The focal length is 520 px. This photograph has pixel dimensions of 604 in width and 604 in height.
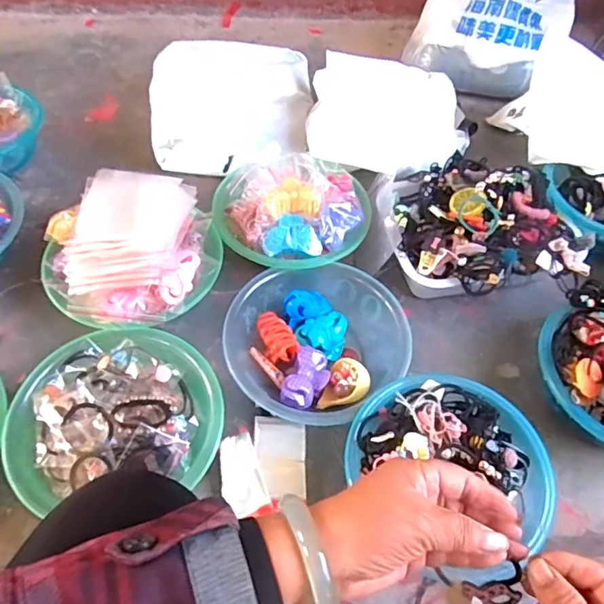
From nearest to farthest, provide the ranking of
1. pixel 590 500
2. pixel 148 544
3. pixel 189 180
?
pixel 148 544 < pixel 590 500 < pixel 189 180

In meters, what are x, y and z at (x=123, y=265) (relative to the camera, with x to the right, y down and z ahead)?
(-0.215, -0.045, 0.627)

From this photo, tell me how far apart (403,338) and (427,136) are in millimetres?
461

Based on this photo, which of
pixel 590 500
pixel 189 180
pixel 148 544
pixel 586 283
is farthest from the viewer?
pixel 189 180

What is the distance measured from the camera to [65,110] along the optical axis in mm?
1003

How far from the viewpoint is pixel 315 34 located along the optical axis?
49.50 inches

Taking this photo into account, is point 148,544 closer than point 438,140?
Yes

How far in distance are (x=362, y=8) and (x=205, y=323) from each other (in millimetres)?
939

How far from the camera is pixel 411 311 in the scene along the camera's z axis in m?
0.79

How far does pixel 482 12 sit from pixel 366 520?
1.05 meters

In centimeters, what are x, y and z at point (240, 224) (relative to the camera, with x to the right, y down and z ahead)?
(-9.1, -11.5, 77.5)

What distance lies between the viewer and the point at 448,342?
0.75 metres

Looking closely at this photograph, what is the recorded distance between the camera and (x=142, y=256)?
0.63 meters

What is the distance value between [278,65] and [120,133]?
338 millimetres

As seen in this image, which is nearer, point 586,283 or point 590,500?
point 590,500

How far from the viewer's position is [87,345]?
0.65m

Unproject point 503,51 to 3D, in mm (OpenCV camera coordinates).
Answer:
(400, -498, 1034)

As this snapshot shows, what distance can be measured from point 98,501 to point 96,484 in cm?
1.3

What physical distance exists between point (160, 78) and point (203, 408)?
0.65m

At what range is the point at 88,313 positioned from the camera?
2.155 ft

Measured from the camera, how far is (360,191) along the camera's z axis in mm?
824

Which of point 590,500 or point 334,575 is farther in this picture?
point 590,500

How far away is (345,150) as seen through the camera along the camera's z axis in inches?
37.25
